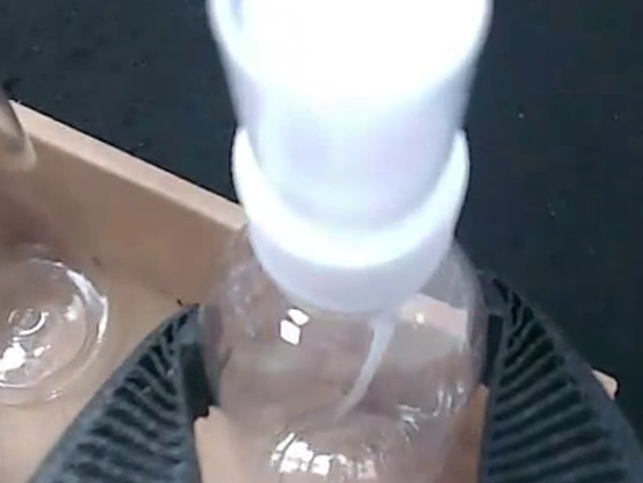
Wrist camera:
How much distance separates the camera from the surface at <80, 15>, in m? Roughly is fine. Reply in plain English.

The camera sees the surface at <80, 15> at a depth of 0.26 metres.

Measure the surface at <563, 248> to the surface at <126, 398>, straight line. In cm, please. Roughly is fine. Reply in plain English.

The surface at <563, 248> and the surface at <126, 398> sit about 14 centimetres from each other.

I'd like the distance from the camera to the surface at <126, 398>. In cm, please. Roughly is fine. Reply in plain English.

The distance between the lens and the surface at <126, 398> is 10 centimetres.

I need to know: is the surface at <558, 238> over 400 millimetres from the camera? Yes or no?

No.

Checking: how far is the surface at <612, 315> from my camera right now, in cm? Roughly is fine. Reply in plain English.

The surface at <612, 315> is at a depth of 20 centimetres.

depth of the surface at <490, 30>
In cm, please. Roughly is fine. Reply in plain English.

The surface at <490, 30> sits 25 centimetres from the camera.

